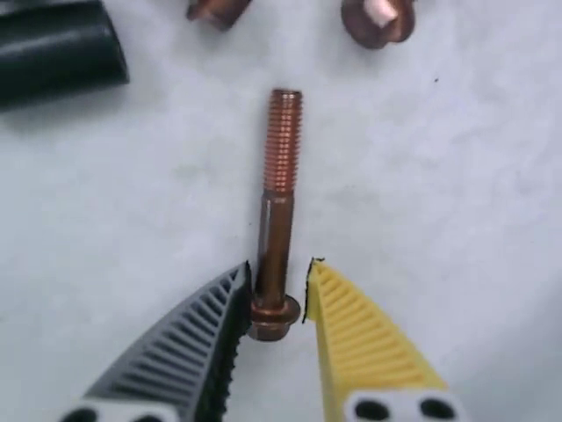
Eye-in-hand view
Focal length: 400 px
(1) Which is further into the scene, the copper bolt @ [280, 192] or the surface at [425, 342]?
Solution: surface at [425, 342]
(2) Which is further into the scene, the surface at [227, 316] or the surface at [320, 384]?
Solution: surface at [320, 384]
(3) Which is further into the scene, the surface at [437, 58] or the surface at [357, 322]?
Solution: surface at [437, 58]
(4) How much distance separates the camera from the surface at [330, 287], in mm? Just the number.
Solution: 117
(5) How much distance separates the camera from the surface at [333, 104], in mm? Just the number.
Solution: 123
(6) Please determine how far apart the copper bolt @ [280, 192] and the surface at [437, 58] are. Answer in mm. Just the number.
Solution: 67
